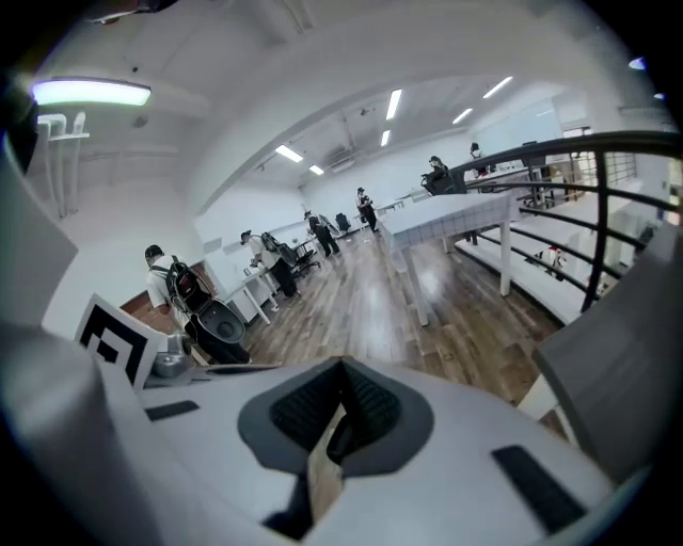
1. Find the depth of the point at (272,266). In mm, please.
Close to 2917 millimetres.
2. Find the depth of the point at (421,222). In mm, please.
Close to 853 millimetres.
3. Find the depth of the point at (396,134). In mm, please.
Close to 4616 millimetres.
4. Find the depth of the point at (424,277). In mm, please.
Close to 1718 millimetres.
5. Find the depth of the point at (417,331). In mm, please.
Close to 1139 millimetres.
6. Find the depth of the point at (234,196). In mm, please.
Close to 3055 millimetres.
